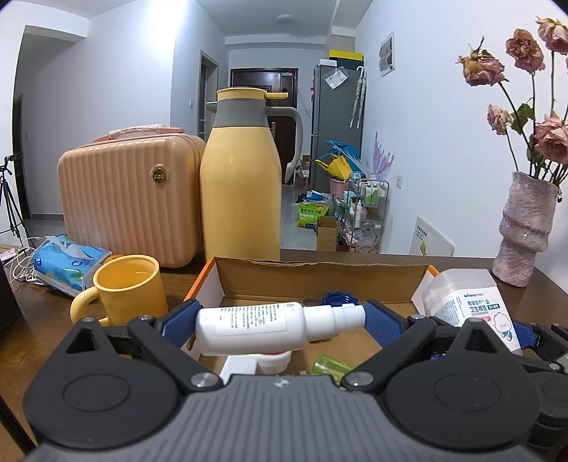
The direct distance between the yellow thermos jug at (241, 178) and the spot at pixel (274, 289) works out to 17 centimetres.
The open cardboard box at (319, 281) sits 37 centimetres from the camera.
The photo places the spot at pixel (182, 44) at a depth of 214 centimetres.
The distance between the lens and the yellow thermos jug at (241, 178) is 38 centimetres.
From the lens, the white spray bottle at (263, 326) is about 13 centimetres away.
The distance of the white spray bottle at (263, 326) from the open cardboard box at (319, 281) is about 25 centimetres.
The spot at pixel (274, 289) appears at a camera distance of 38 centimetres.
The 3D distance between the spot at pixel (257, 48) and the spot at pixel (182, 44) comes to 203 centimetres.
